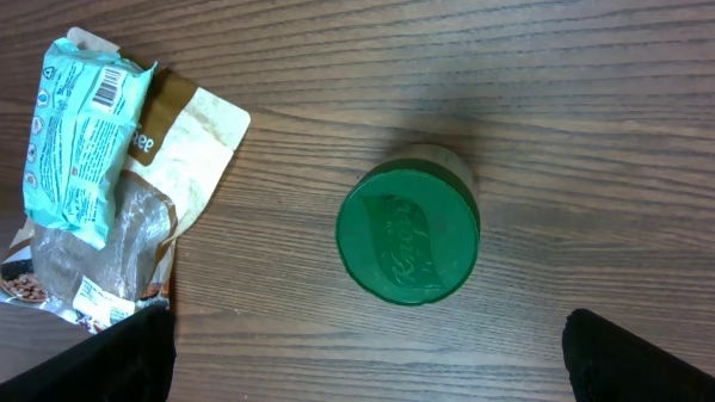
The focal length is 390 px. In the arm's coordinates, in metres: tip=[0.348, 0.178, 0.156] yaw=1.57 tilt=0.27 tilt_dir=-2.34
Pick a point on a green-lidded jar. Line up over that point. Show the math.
Green-lidded jar: at (410, 215)
Going straight down, the gripper lands at: (414, 224)
Error right in the image ~ -0.002 m
Error up in the image ~ 0.004 m
Image right, in the arm's axes = (cos(yaw), sin(yaw)) = (cos(1.57), sin(1.57)) = (0.001, 1.000)
Image up, in the arm's axes = (-sin(yaw), cos(yaw)) = (-1.000, 0.001)
Move = error right * image right + error up * image up = -0.002 * (0.001, 1.000) + 0.004 * (-1.000, 0.001) = (-0.004, -0.002) m
Goal = tip + move = (0.348, 0.178) + (-0.004, -0.002) = (0.344, 0.176) m
Distance to move = sqrt((-0.004)**2 + (-0.002)**2) = 0.004 m
Lined up before moving (within 0.02 m)? 0.004 < 0.02, so yes
